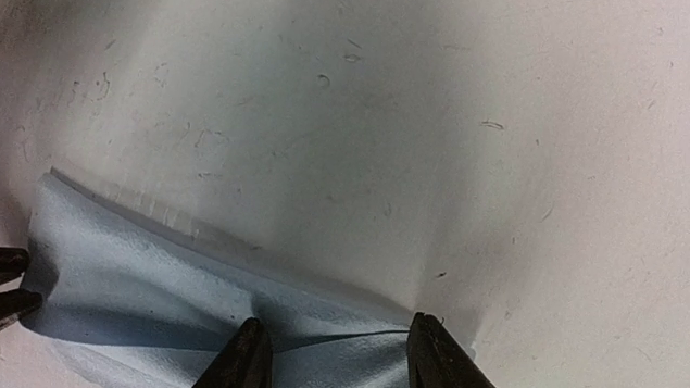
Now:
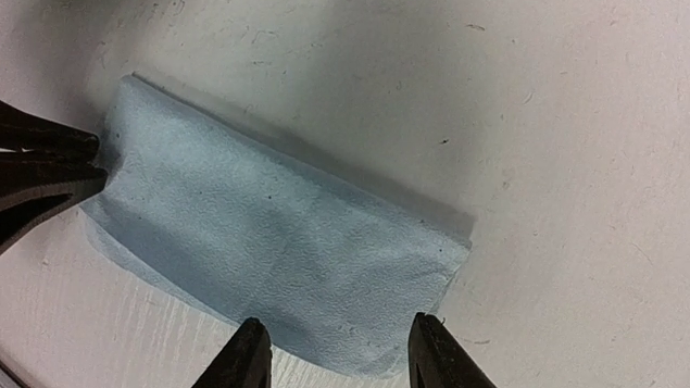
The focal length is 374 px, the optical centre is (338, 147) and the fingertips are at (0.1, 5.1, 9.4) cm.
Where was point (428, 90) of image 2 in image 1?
[425, 214]
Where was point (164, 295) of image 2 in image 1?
out of view
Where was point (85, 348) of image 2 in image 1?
out of view
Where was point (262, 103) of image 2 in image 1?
[212, 226]
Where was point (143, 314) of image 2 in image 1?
out of view
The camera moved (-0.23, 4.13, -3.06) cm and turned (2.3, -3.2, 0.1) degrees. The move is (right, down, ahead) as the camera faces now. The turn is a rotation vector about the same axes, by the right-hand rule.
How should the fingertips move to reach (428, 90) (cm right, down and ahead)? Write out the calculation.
Match in image 1: (425, 214)
Lens distortion: small
With the camera's turn undone = (425, 214) rotated by (-2.3, 3.2, -0.1) degrees = (448, 231)
Disparity in y = 231 - 90 = 141 px
Pixels from centre = 231 - 147 = 84 px
Depth = (focal length × move down - pixels from centre × move ahead) / disparity = (374 × 4.13 - 84 × (-3.06)) / 141 = (1544.62 - (-257.04)) / 141 = 1801.66 / 141 = 12.8 cm
Right of the camera = (x - centre x) × depth / focal length = (428 - 338) × 12.8 / 374 = 3.1 cm
Down from the camera = (y - centre y) × depth / focal length = (90 - 147) × 12.8 / 374 = -2.0 cm
Offset = (right, down, depth) - fingertips = (3.1, -2.0, 12.8) - (0.1, 5.1, 9.4) = (3.0, -7.1, 3.4) cm
Between the fingers? no
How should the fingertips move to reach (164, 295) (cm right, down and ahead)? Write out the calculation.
Match in image 1: out of view, so can't triangulate
Estimated depth ≈ 12.8 cm
Right of the camera ≈ -6.8 cm
Down from the camera ≈ 5.8 cm
Offset = (right, down, depth) - fingertips = (-6.8, 5.8, 12.8) - (0.1, 5.1, 9.4) = (-6.9, 0.7, 3.4) cm
Between the fingers? no
